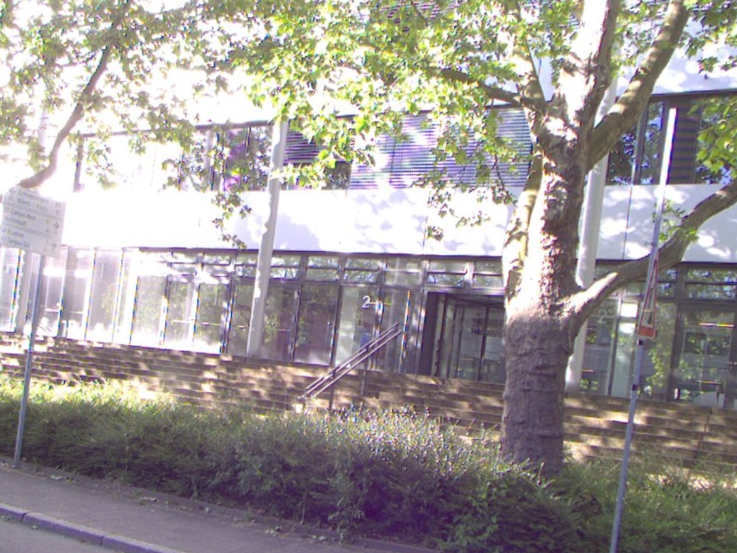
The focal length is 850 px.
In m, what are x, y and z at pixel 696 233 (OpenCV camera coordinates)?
(3.28, -0.38, 9.17)

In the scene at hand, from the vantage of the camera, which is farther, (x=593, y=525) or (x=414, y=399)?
(x=414, y=399)

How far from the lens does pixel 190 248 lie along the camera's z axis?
86.5 ft

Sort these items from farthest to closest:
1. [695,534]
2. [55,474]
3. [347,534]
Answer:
[55,474], [347,534], [695,534]

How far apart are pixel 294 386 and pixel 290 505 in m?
9.19

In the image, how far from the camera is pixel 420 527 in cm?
864

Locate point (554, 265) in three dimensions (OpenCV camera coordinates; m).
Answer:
(1.86, -0.09, 8.99)

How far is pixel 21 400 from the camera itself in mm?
11890

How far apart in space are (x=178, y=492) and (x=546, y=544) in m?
4.36

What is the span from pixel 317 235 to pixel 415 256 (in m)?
3.00

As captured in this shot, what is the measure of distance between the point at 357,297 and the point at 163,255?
7.51 metres

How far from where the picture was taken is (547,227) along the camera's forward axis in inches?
354

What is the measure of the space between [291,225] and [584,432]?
39.7ft

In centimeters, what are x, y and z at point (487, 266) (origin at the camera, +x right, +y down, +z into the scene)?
(363, -26, 2737)

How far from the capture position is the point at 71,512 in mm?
8544

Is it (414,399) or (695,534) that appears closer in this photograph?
(695,534)

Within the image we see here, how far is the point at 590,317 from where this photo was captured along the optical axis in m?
9.01

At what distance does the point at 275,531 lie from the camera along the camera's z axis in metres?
8.76

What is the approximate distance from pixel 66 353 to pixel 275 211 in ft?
21.9

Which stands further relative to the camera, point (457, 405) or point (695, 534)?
point (457, 405)

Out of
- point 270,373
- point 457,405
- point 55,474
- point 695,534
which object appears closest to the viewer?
point 695,534

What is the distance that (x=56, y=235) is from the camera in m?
11.1

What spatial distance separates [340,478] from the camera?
884 cm
